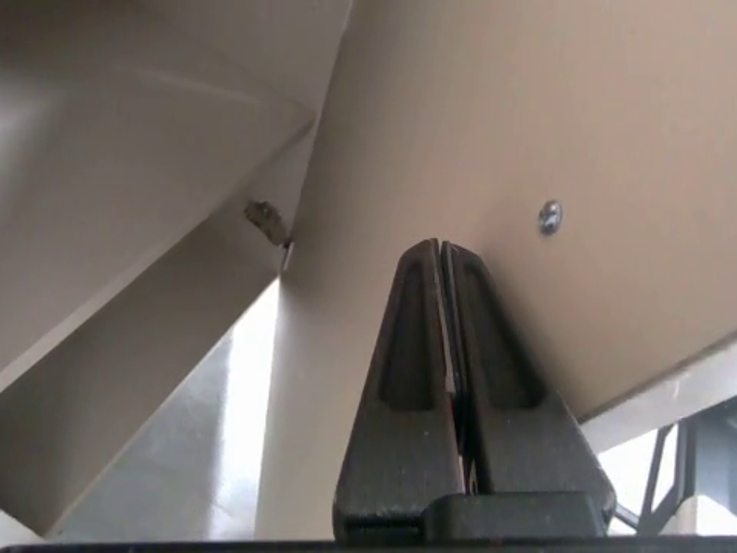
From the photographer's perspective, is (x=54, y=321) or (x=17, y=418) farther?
(x=17, y=418)

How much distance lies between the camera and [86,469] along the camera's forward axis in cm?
53.2

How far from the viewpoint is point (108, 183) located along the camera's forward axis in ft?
1.272

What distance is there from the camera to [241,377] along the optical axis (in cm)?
73.5

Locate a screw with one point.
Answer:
(550, 217)

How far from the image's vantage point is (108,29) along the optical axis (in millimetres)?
478

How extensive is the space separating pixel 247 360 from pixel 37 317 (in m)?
0.439

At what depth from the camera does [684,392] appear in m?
0.106

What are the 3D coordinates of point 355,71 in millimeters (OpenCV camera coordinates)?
(-9, -164, 399)

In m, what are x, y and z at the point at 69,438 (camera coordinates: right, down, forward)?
(-0.312, 0.170, 0.539)

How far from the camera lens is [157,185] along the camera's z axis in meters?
0.401

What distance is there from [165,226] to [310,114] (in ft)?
0.649

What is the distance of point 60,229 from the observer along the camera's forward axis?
0.356 m

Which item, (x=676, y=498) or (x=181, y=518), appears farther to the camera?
(x=181, y=518)

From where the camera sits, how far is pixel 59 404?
0.551 metres

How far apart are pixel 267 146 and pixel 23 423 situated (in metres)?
0.383

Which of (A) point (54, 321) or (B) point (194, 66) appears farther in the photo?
(B) point (194, 66)

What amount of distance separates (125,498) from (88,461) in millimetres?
117
